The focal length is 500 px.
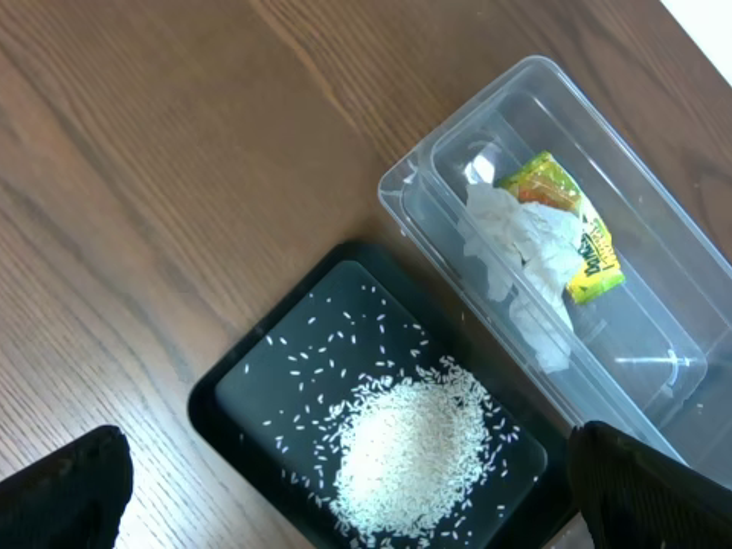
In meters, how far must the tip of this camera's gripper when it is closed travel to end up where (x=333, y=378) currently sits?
0.311

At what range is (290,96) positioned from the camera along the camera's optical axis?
16.83 inches

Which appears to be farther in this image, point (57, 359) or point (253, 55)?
point (253, 55)

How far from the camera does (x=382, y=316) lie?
0.414 m

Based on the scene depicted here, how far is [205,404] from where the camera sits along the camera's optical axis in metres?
0.381

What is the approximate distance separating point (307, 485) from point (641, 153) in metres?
0.436

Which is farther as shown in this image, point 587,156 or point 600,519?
point 587,156

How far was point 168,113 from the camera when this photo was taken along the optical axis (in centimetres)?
40.6

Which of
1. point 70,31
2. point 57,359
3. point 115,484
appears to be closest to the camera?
point 115,484

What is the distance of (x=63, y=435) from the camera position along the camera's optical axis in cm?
35.9

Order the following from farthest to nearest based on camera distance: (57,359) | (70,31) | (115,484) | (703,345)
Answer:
(703,345)
(70,31)
(57,359)
(115,484)

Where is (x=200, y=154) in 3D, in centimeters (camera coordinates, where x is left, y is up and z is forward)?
(13.8, 10.0, 40.6)

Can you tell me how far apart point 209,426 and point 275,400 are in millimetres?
54

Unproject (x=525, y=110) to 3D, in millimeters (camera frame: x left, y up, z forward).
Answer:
(-144, 149, 455)

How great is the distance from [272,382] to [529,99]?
335 millimetres

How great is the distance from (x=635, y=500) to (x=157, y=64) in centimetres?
45.0

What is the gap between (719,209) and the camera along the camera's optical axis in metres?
0.497

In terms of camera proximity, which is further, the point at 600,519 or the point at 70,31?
the point at 70,31

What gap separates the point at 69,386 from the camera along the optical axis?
0.365m

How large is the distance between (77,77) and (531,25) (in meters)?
0.416

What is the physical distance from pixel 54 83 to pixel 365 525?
438 mm

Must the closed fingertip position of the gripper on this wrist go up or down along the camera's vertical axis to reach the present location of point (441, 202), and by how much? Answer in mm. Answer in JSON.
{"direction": "up", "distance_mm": 90}

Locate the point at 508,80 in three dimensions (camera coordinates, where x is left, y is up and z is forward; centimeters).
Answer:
(-11.0, 15.0, 38.6)

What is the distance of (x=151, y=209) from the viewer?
0.393 m

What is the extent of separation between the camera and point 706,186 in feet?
1.635

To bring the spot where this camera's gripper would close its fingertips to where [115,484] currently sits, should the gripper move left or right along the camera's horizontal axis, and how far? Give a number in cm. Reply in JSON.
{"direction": "left", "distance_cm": 4.1}

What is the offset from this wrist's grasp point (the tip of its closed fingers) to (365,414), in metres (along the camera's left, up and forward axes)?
(-0.004, -0.079, 0.307)
